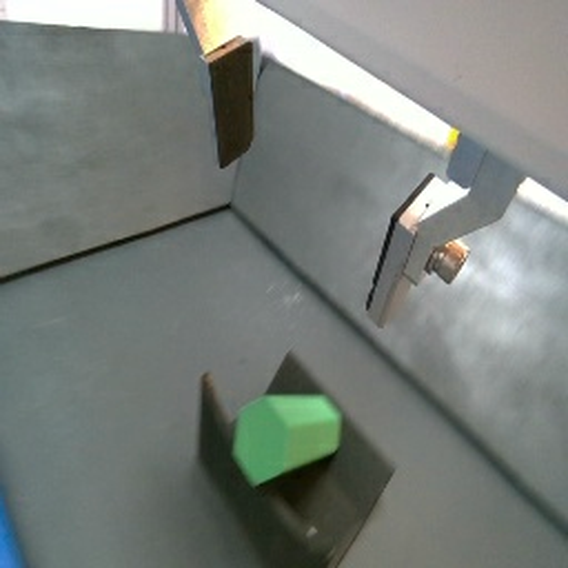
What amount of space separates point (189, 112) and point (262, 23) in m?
0.309

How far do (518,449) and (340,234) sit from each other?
261 mm

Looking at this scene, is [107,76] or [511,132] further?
[107,76]

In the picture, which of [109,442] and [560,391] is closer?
[109,442]

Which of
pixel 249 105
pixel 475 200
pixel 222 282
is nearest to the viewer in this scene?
pixel 475 200

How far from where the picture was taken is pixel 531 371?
34.6cm

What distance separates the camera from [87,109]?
0.426 metres

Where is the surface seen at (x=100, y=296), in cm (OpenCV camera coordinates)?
(-19.6, 0.8, 38.4)

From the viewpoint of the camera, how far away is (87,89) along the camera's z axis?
42.8 cm

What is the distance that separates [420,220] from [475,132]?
0.122 ft

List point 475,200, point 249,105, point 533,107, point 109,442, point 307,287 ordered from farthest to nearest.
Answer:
point 307,287
point 109,442
point 249,105
point 475,200
point 533,107

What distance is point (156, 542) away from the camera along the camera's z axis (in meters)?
0.243

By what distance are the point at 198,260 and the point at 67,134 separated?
190 millimetres

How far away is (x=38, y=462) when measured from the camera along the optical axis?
0.856ft

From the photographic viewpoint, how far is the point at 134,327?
36.4cm

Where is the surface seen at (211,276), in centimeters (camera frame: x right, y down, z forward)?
(-8.3, -1.0, 44.3)

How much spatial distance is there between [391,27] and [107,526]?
28.0cm

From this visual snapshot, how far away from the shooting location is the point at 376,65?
7.6 centimetres

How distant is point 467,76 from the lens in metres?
0.064

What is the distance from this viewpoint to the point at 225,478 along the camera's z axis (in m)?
0.257

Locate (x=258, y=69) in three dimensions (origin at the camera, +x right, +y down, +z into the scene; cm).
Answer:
(-3.3, -28.4, 60.4)

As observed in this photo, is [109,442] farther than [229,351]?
No

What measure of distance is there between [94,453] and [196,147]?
0.354 m
